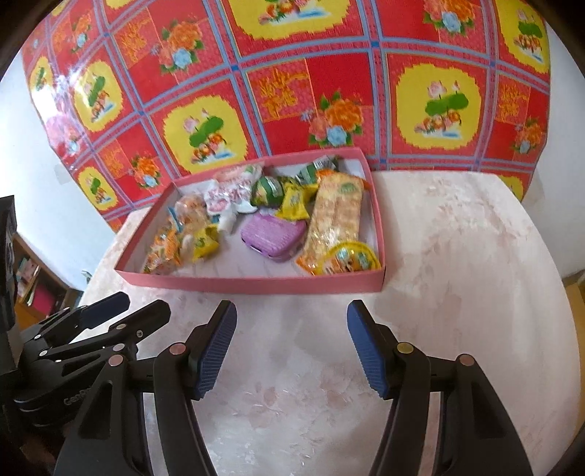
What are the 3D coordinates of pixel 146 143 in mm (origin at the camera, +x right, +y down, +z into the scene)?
(-213, -148, 251)

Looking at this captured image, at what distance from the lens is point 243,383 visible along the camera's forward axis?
13.4cm

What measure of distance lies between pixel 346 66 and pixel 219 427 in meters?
0.330

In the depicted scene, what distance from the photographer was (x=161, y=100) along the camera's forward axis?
0.665 feet

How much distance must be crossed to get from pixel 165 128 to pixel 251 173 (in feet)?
0.475

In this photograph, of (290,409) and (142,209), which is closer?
(290,409)

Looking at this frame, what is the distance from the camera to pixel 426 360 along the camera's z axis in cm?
6.3

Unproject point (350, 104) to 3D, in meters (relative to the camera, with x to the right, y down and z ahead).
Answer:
(0.062, -0.152, 0.204)

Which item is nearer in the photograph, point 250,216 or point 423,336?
point 423,336

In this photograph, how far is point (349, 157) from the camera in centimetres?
24.7

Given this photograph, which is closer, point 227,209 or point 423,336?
point 423,336

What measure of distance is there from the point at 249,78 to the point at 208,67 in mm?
52

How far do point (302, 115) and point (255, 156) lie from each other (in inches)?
3.28

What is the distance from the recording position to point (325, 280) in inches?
5.78

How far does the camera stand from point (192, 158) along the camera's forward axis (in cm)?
27.5

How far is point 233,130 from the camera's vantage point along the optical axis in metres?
0.241

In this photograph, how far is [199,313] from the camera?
18.0 centimetres
